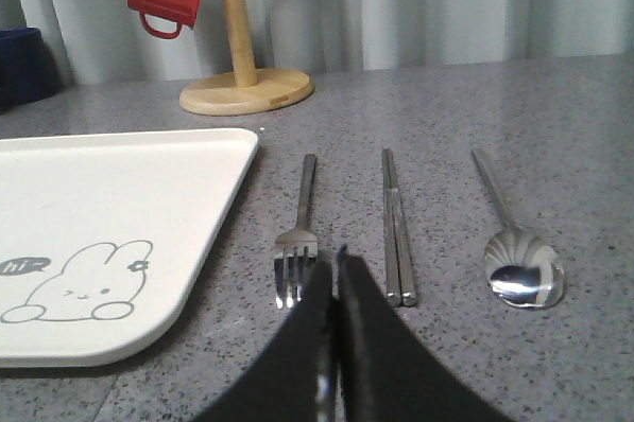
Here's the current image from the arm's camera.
**Taking error as where the robot ended minus where it should be, in image x increasing rightward: if it should be at the fork @ [297, 244] but ended at the handle @ [479, 156], is the error positive or negative?**
Positive.

**Suppose the fork @ [297, 244] and the handle @ [479, 156] switched positions. On which side of the handle @ [479, 156] would the fork @ [297, 244] then be, right or left?**
Right.

**Reading the photo row by row from the bottom, which of the handle @ [479, 156] or the fork @ [297, 244] would you reach first?**
The fork.

**Which of the handle @ [479, 156] or the fork @ [297, 244] would a wiper moving downward from the image's top border reach sooner?**
The handle.

